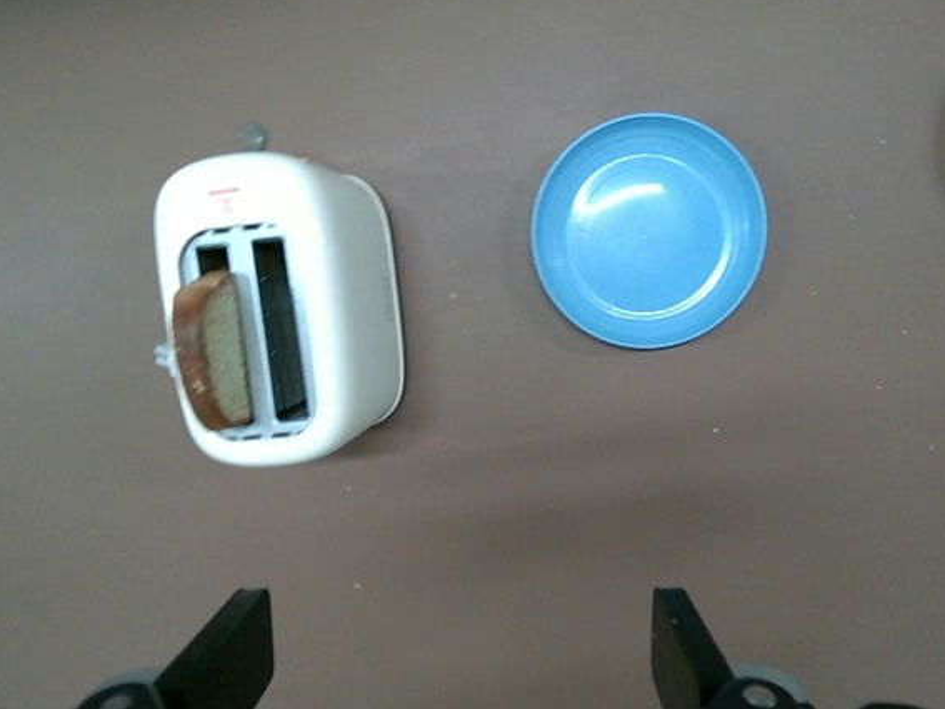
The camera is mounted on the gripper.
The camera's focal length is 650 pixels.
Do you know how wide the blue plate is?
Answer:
Around 7.8 in
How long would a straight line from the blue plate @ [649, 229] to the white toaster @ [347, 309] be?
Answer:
Around 10.7 in
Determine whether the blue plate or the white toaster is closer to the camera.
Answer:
The white toaster
